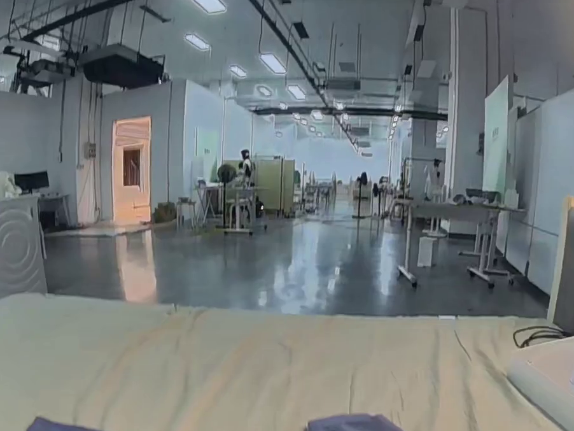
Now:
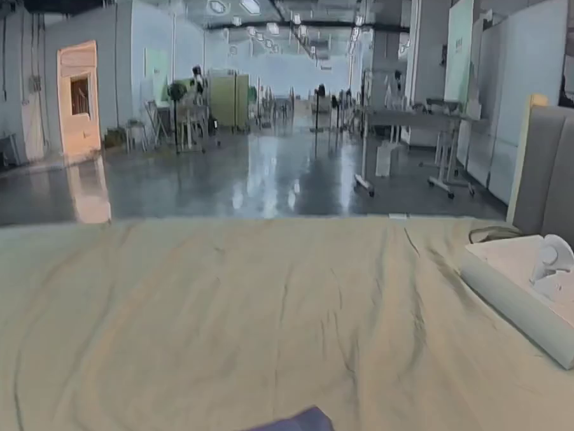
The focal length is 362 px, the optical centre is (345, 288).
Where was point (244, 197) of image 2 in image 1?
[286, 282]
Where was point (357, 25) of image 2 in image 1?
[397, 113]
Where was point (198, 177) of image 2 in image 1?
[243, 260]
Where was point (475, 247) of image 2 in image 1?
[520, 351]
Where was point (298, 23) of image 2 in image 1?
[341, 110]
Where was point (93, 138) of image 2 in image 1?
[144, 210]
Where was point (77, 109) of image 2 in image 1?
[128, 180]
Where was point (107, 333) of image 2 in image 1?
[187, 420]
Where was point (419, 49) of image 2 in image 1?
[456, 137]
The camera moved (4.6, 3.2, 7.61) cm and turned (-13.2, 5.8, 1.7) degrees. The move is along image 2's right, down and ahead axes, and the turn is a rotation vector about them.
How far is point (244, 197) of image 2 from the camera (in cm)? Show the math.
Match in image 1: (286, 282)
Lens distortion: small
Without the rotation = (286, 282) rotated by (13.2, -5.8, -1.7) degrees = (244, 198)
Parallax in y = 198 - 197 = 1 px, too small to triangulate
Depth by eye ≈ 300.3 cm
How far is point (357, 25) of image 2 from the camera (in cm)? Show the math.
Match in image 1: (397, 113)
Lens distortion: too large to triangulate
Depth by eye ≈ 570.8 cm
